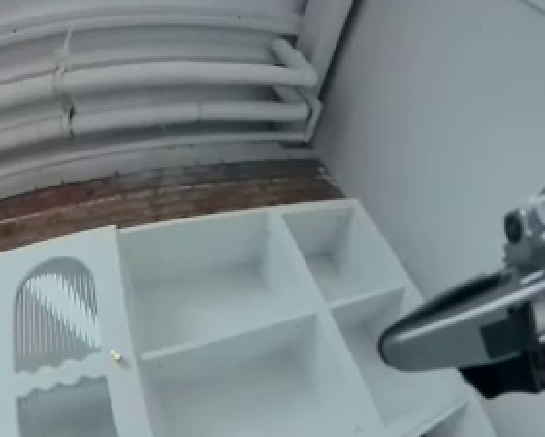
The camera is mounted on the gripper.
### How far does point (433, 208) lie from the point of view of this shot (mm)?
1005

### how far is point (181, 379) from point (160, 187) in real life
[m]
0.837

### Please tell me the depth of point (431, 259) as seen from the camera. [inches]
39.8

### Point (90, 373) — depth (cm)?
41.4

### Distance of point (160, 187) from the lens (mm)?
1230

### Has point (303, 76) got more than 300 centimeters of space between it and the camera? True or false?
False

